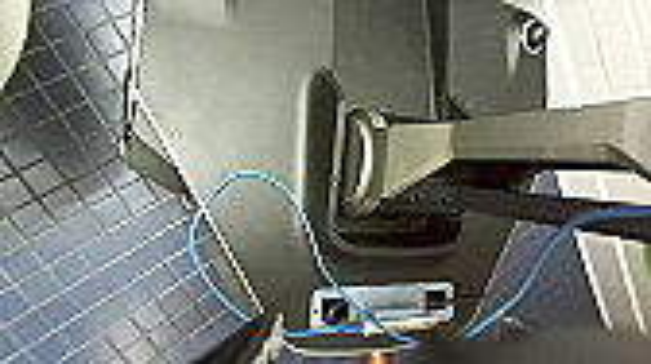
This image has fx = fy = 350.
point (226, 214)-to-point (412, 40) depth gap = 15.7 cm.
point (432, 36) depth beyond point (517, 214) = 31.6 cm.
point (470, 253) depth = 53.9 cm.
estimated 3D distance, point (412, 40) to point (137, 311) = 68.8 cm.
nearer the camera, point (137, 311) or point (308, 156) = Point (308, 156).
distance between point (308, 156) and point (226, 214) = 12.2 cm.
